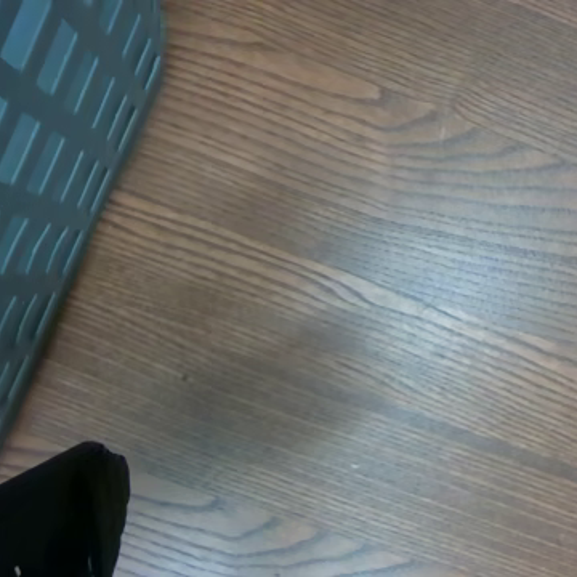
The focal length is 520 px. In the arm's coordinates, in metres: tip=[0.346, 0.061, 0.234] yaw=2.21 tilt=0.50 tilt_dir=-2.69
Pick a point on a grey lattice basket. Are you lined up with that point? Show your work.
Grey lattice basket: pixel (7, 85)
Spot straight below the gripper: (327, 354)
Gap right in the picture ≈ -0.109 m
Gap up in the picture ≈ 0.103 m
Picture right, in the arm's axes = (cos(yaw), sin(yaw)) = (cos(2.21), sin(2.21)) = (-0.597, 0.803)
Picture up, in the arm's axes = (-sin(yaw), cos(yaw)) = (-0.803, -0.597)
Move = gap right × picture right + gap up × picture up = -0.109 × (-0.597, 0.803) + 0.103 × (-0.803, -0.597) = (-0.018, -0.149) m
Goal = tip + move = (0.346, 0.061) + (-0.018, -0.149) = (0.328, -0.088) m
Distance to move = √((-0.018)² + (-0.149)²) = 0.150 m
Lined up (within 0.02 m)? 0.150 ≥ 0.02, so no
